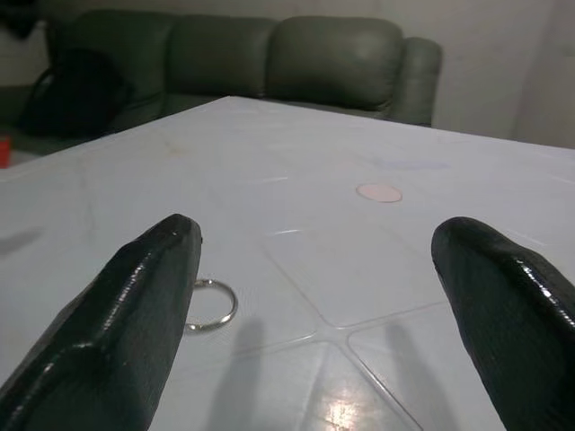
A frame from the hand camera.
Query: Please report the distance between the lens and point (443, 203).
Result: Somewhere near 38.6 centimeters.
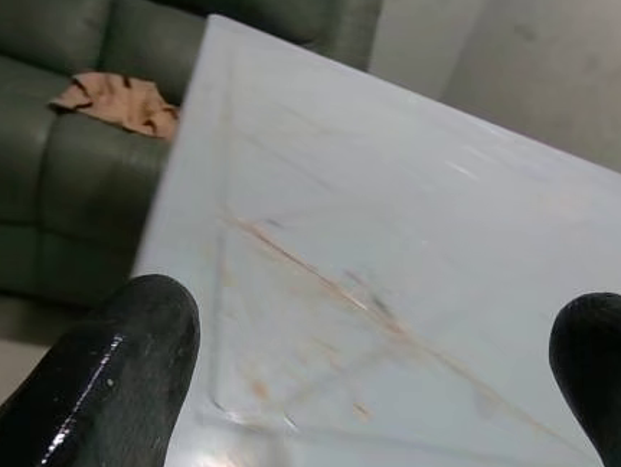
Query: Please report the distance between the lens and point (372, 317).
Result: Somewhere near 26.9 centimeters.
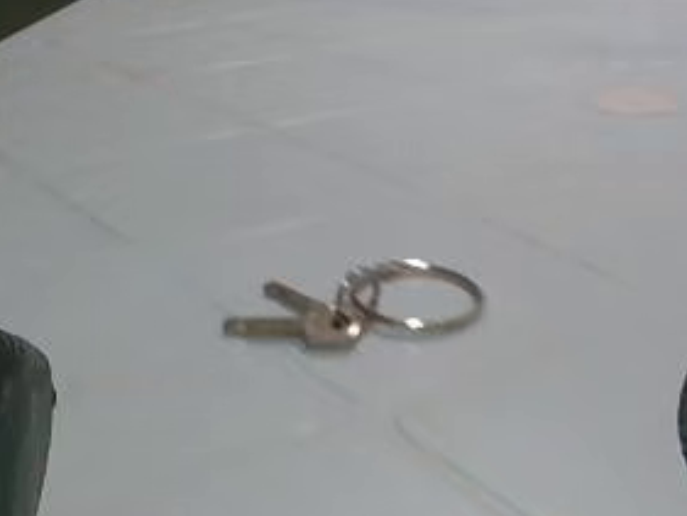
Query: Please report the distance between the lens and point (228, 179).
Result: Somewhere near 39.6 centimeters.
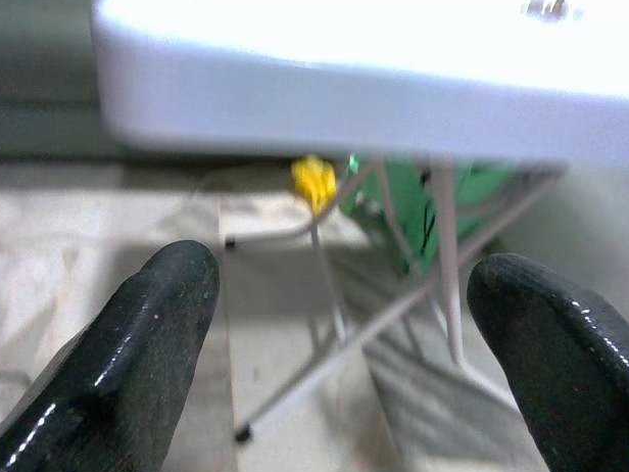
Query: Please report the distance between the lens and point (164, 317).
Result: Somewhere near 6.9 centimeters.
